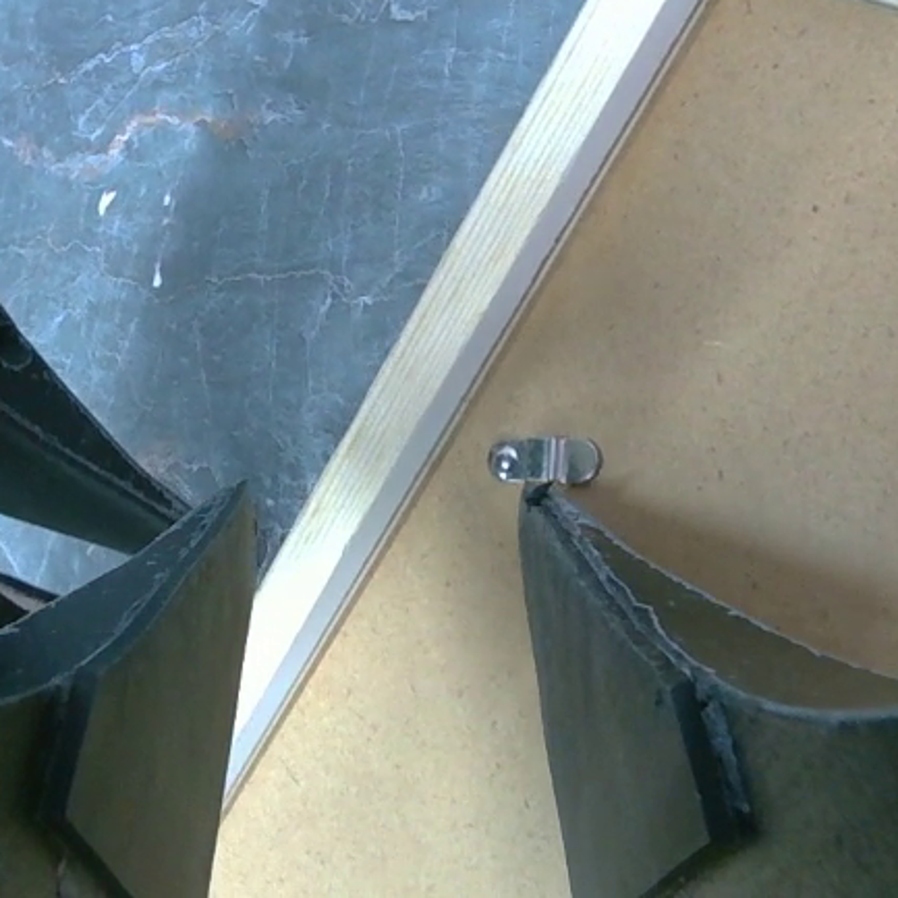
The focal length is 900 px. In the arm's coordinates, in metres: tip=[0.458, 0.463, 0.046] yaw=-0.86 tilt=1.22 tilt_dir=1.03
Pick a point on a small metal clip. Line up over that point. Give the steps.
Small metal clip: at (531, 461)
Spot straight below the gripper: (461, 513)
Error right in the picture ≈ 0.016 m
Error up in the picture ≈ 0.008 m
Picture right, in the arm's axes = (cos(yaw), sin(yaw)) = (cos(-0.86), sin(-0.86)) = (0.652, -0.758)
Picture up, in the arm's axes = (-sin(yaw), cos(yaw)) = (0.758, 0.652)
Move = error right × picture right + error up × picture up = 0.016 × (0.652, -0.758) + 0.008 × (0.758, 0.652) = (0.016, -0.007) m
Goal = tip + move = (0.458, 0.463) + (0.016, -0.007) = (0.474, 0.456) m
Length of the move = √(0.016² + (-0.007)²) = 0.017 m
Lined up before moving (within 0.02 m)? 0.017 < 0.02, so yes
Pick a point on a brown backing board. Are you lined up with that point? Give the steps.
Brown backing board: at (896, 212)
Spot straight below the gripper: (461, 513)
Error right in the picture ≈ 0.077 m
Error up in the picture ≈ 0.037 m
Picture right, in the arm's axes = (cos(yaw), sin(yaw)) = (cos(-0.86), sin(-0.86)) = (0.652, -0.758)
Picture up, in the arm's axes = (-sin(yaw), cos(yaw)) = (0.758, 0.652)
Move = error right × picture right + error up × picture up = 0.077 × (0.652, -0.758) + 0.037 × (0.758, 0.652) = (0.078, -0.034) m
Goal = tip + move = (0.458, 0.463) + (0.078, -0.034) = (0.536, 0.429) m
Length of the move = √(0.078² + (-0.034)²) = 0.085 m
Lined up (within 0.02 m)? 0.085 ≥ 0.02, so no
